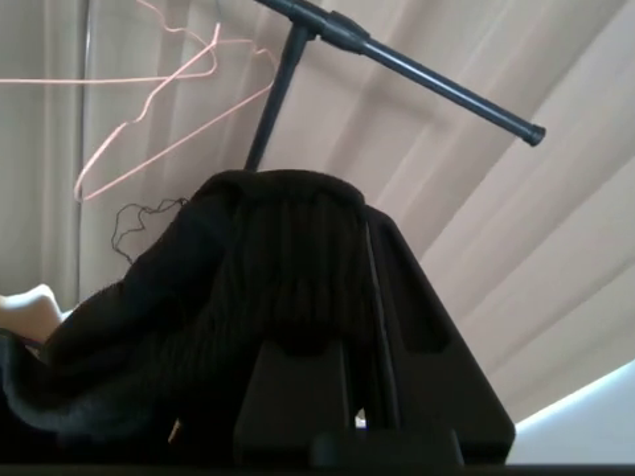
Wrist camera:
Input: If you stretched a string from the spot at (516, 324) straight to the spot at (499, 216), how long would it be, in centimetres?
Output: approximately 34.6 centimetres
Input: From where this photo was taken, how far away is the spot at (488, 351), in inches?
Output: approximately 45.5 inches
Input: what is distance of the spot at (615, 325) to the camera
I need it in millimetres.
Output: approximately 1017 millimetres
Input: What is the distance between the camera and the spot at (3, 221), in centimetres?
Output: approximately 112.2 centimetres
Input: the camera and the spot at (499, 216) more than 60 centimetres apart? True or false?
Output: true
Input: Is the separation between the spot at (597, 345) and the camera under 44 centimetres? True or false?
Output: false
